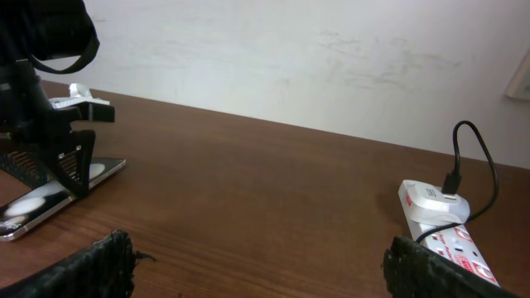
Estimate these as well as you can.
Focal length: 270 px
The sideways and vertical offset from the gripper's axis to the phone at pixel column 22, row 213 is 27.2 cm left and 12.1 cm down.
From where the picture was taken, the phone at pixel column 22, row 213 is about 30.1 cm away.
